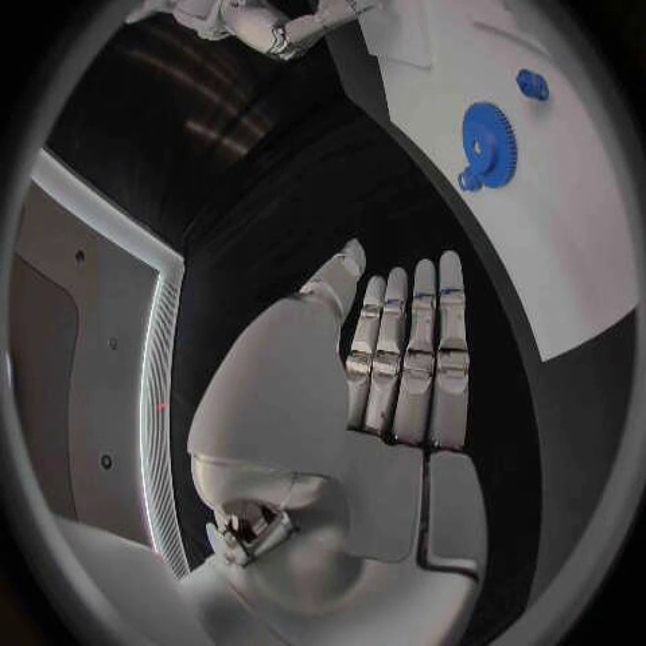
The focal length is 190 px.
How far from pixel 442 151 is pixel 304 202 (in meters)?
0.957

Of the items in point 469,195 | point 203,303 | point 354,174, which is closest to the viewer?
point 469,195

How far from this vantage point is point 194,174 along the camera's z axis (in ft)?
3.384

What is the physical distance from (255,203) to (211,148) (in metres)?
0.497

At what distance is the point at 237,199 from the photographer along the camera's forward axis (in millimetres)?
1303

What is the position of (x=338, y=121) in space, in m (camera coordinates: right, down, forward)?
(0.096, -1.174, 1.030)

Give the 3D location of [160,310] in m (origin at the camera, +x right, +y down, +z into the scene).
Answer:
(-1.454, -0.089, 1.233)

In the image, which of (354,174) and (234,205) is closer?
(354,174)

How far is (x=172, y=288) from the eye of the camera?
4.412 feet

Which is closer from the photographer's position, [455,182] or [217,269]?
[455,182]

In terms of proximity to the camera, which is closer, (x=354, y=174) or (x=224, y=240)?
(x=354, y=174)

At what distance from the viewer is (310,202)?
98.5 centimetres

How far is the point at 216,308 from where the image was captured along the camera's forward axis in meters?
1.149

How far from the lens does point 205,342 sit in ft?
3.744

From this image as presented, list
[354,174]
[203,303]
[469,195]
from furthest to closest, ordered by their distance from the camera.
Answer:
[203,303] > [354,174] > [469,195]

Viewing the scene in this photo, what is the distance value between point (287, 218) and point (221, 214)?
804 mm

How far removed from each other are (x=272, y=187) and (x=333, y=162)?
456 mm

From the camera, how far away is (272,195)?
3.690ft

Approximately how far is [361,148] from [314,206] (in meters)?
0.431

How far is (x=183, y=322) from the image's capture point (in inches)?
51.26

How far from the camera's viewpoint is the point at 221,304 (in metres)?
1.131

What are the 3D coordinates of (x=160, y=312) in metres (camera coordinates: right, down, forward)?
(-1.449, -0.070, 1.229)

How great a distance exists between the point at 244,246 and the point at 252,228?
12.0 cm
